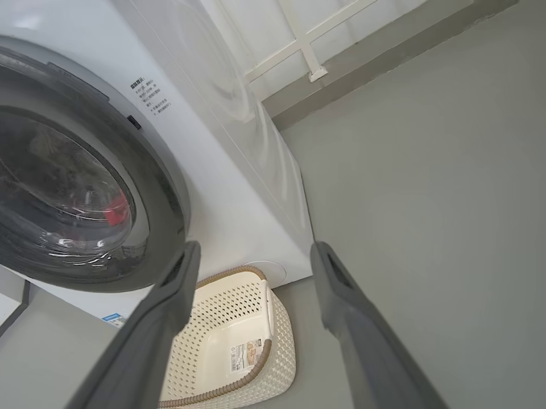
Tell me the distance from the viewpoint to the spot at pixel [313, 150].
~1.052 meters
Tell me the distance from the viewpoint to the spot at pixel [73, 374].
~0.854 meters
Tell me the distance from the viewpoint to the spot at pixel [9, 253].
~0.506 meters
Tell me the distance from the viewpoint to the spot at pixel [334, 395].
~0.467 meters
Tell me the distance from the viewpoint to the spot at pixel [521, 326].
~0.418 meters
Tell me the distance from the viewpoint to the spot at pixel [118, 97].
~0.368 meters
